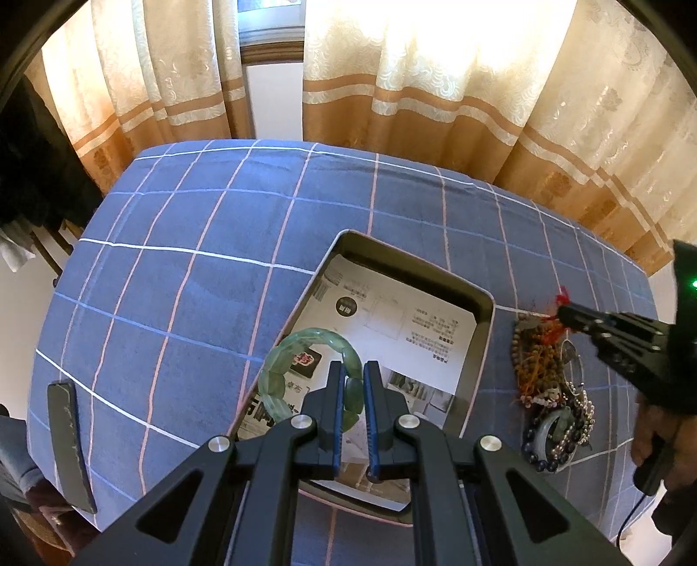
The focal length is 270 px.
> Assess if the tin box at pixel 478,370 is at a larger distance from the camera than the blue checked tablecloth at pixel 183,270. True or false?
False
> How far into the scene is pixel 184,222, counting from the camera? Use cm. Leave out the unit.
26.3
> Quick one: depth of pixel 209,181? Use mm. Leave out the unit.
293
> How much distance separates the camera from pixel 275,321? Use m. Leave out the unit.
0.230
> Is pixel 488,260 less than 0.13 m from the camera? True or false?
False
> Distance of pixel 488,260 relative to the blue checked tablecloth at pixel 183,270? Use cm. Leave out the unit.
33.9
